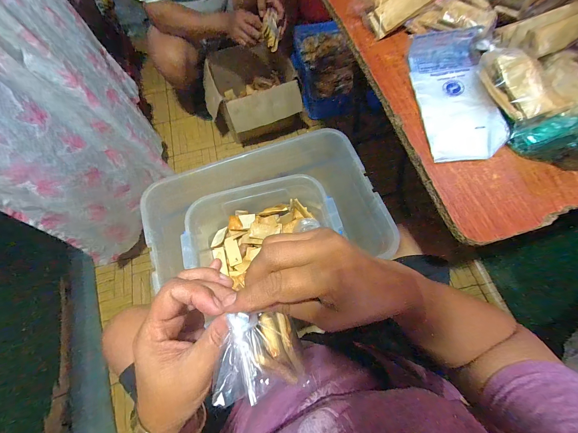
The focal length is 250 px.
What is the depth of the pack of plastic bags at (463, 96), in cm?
35.6
